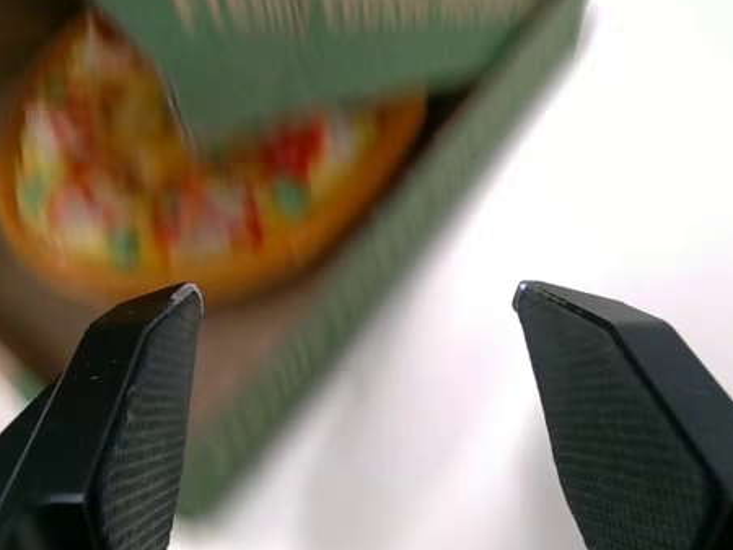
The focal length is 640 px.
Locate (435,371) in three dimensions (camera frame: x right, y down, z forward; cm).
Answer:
(1.9, 2.8, 18.5)

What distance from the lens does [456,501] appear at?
16.7cm

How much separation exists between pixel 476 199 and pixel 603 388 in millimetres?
138

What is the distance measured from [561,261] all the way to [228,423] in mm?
109

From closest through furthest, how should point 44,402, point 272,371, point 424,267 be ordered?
1. point 44,402
2. point 272,371
3. point 424,267

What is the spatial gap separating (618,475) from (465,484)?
3.85 inches

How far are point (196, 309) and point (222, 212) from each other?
0.300ft

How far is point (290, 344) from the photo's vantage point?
162 millimetres

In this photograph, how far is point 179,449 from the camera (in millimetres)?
86

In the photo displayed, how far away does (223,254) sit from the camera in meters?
0.181

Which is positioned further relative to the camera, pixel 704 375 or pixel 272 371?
pixel 272 371

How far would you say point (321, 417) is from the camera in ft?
0.603

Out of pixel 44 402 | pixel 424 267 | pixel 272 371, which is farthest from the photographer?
pixel 424 267

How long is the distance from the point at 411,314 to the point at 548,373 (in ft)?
0.320

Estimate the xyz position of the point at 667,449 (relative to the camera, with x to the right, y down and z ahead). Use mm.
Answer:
(30, 18, 67)

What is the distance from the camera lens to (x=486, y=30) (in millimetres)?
191

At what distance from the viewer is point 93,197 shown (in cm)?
20.0

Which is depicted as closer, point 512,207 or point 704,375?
point 704,375

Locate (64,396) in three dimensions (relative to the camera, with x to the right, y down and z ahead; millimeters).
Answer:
(-31, 13, 64)

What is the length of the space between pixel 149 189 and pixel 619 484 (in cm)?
16.3

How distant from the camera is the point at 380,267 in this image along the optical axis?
0.185 metres

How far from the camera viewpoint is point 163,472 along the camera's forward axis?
7.6cm

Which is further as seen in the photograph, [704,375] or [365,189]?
[365,189]
